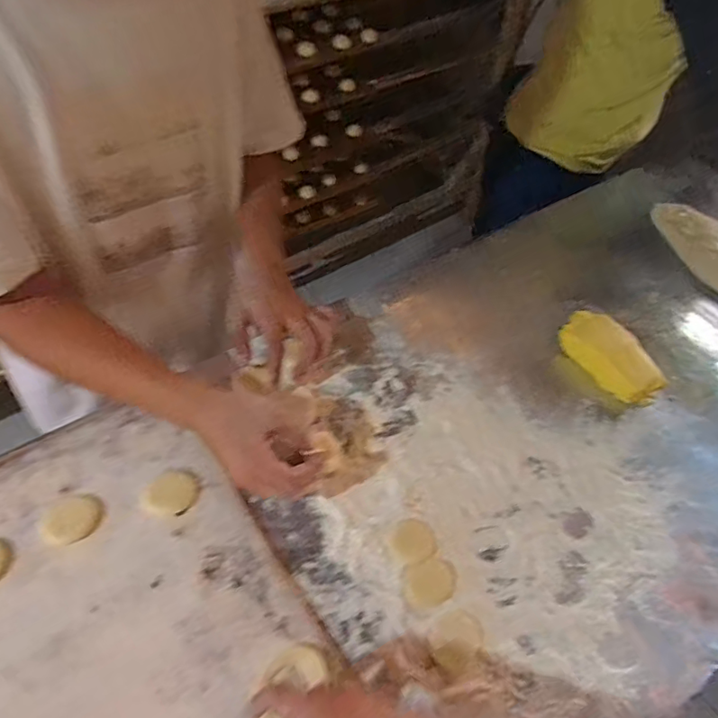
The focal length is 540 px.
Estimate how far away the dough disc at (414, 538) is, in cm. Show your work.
Edge pixels: (390, 541), (436, 541)
Real span ≈ 5.0 cm
Span in pixels = 436 - 390 = 46 px
Distance = focal length × real span / span in pixels = 540 × 5.0 / 46 = 58.7 cm
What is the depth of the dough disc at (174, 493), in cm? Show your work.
Edge pixels: (142, 493), (199, 492)
Real span ≈ 6.2 cm
Span in pixels = √((199 - 142)² + (493 - 492)²) = 57 px
Distance = focal length × real span / span in pixels = 540 × 6.2 / 57 = 58.7 cm
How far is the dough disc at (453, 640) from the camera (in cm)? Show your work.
Edge pixels: (456, 610), (456, 678)
Real span ≈ 6.8 cm
Span in pixels = 678 - 610 = 68 px
Distance = focal length × real span / span in pixels = 540 × 6.8 / 68 = 54.0 cm
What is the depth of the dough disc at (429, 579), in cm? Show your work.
Edge pixels: (402, 582), (456, 582)
Real span ≈ 5.6 cm
Span in pixels = 456 - 402 = 54 px
Distance = focal length × real span / span in pixels = 540 × 5.6 / 54 = 56.0 cm
